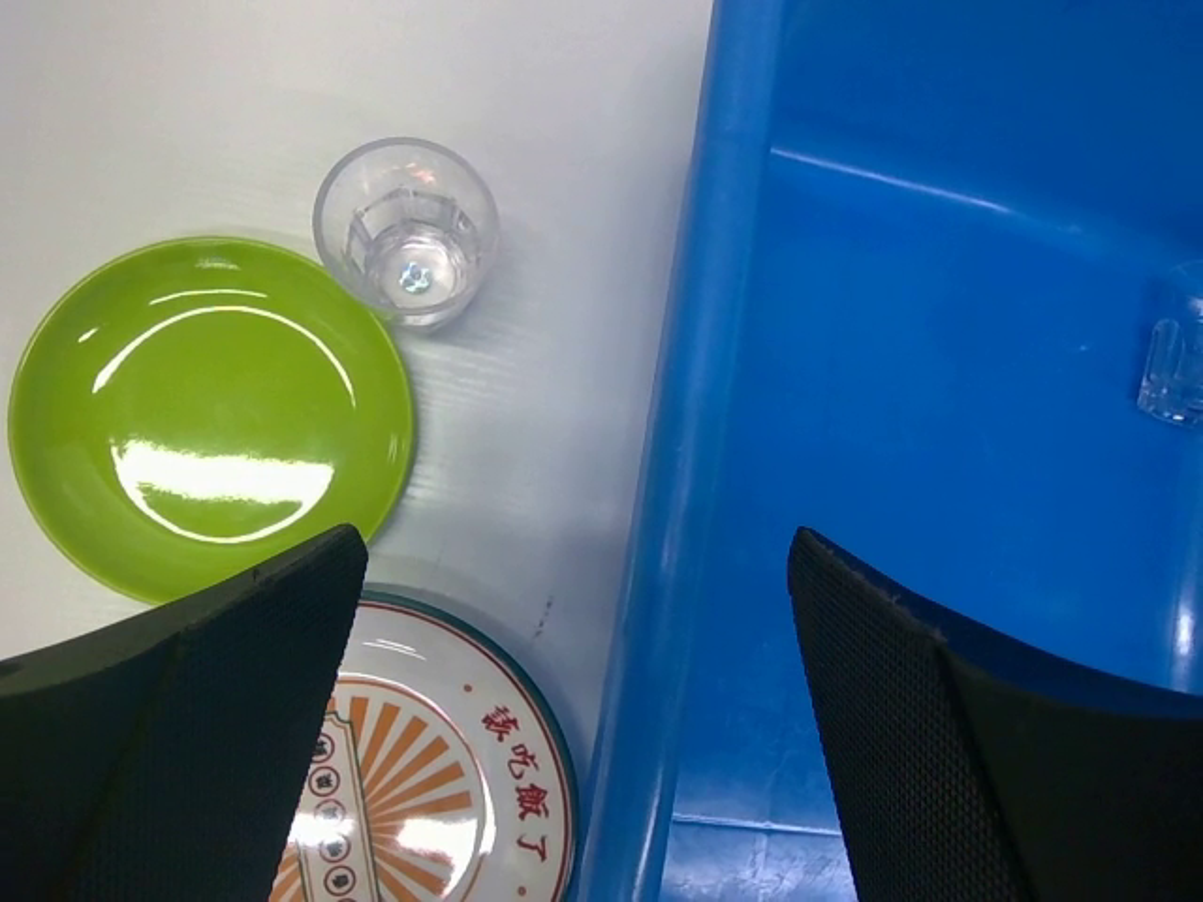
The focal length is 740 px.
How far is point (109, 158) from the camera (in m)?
0.30
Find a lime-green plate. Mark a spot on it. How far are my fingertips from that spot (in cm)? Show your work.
Where the fingertips would meet: at (571, 540), depth ~ 14.9 cm
Lime-green plate: at (211, 408), depth ~ 30.6 cm
Ahead = object depth - fingertip depth = 30.6 - 14.9 = 15.7 cm
Right of the fingertips ~ -15.6 cm
Down from the fingertips ~ -3.7 cm
Straight-line distance = sqrt(ahead**2 + right**2 + down**2) = sqrt(15.7**2 + (-15.6)**2 + (-3.7)**2) = 22.4 cm
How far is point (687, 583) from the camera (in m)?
0.19
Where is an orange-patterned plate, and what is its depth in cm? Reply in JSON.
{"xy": [440, 788], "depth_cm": 31.5}
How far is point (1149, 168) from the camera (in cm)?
33.7
